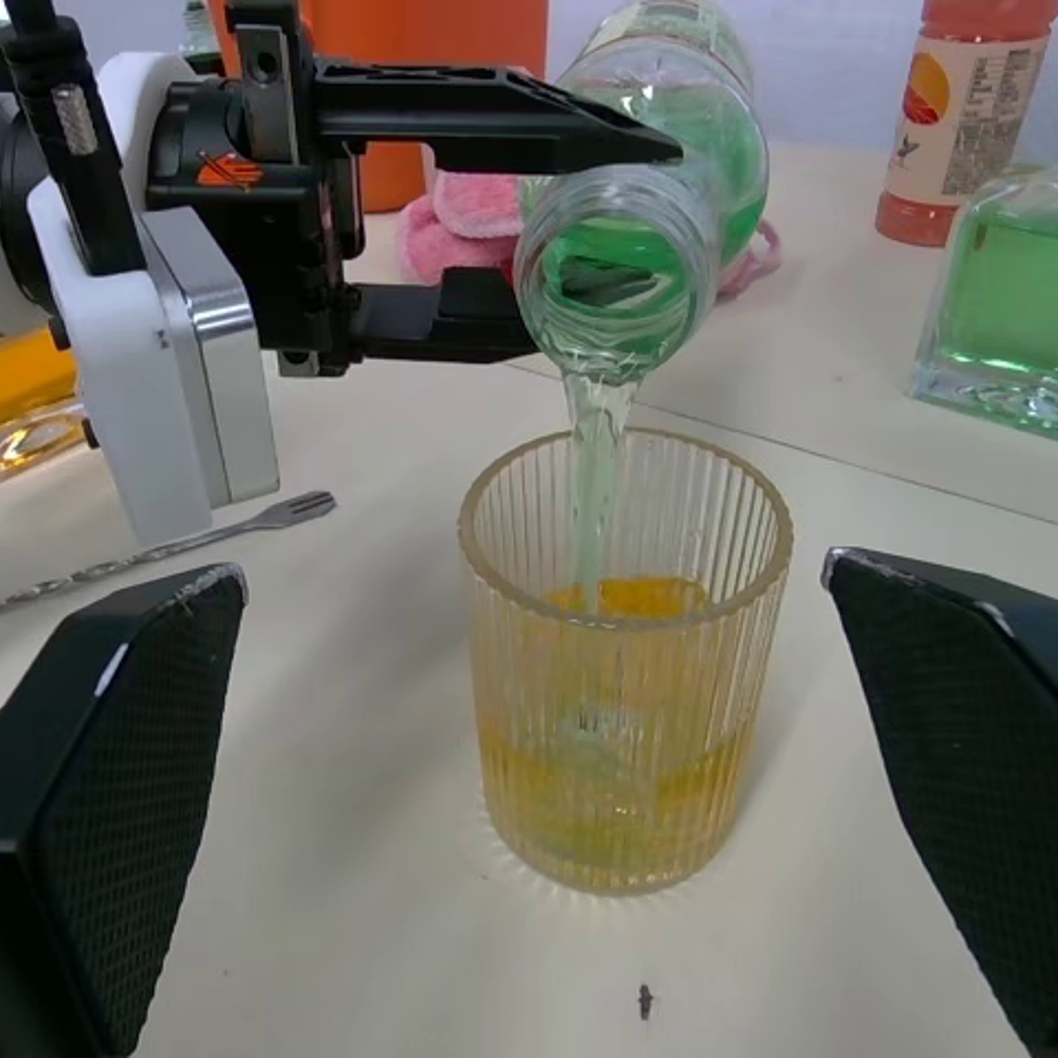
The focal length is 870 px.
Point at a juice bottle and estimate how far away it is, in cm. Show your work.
Position in the image: (979, 49)
Edges: (904, 103), (1018, 129)
Size in pixels = sqrt((1018 - 904)**2 + (129 - 103)**2) = 117 px
True size ~ 5.9 cm
Distance = focal length * true size / size in pixels = 870 * 5.9 / 117 = 43.9 cm
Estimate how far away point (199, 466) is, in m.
0.154
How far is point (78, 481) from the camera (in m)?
0.362
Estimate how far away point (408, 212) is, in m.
0.486
